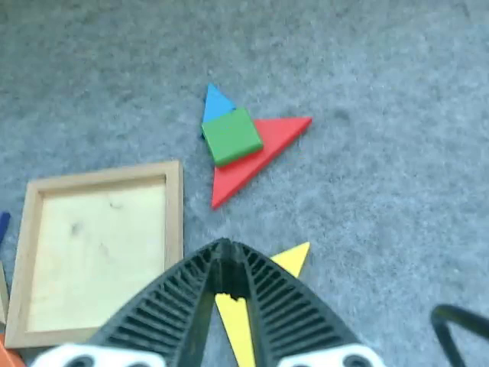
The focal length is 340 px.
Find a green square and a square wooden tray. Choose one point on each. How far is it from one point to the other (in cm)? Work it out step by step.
Green square: pixel (231, 135), depth: about 23.4 cm
Square wooden tray: pixel (102, 232), depth: about 24.5 cm
Difference across the image: about 11.4 cm
Depth difference = 24.5 - 23.4 = 1.1 cm
Total distance = sqrt(difference across the image^2 + depth difference^2) = sqrt(11.4^2 + 1.1^2) = 11.5 cm
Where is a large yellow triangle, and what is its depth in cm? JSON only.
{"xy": [233, 311], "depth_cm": 20.9}
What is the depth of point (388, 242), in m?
0.211
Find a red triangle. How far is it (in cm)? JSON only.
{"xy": [279, 133], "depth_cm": 23.8}
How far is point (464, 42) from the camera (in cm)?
25.0
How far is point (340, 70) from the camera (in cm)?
26.0
